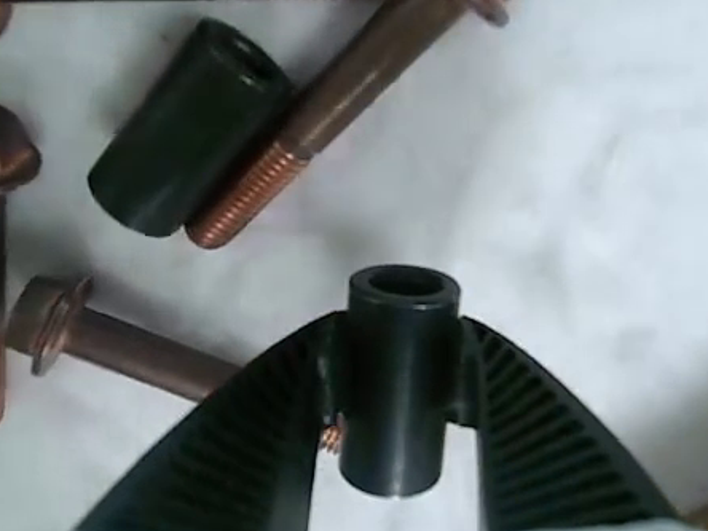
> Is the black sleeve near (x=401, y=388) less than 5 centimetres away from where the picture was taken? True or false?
False
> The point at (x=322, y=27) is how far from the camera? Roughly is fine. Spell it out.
Twelve centimetres
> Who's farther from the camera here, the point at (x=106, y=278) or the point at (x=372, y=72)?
The point at (x=106, y=278)
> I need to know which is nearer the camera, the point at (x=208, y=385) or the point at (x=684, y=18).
The point at (x=684, y=18)
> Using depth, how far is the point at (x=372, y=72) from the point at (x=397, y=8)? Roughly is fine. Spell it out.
One centimetre
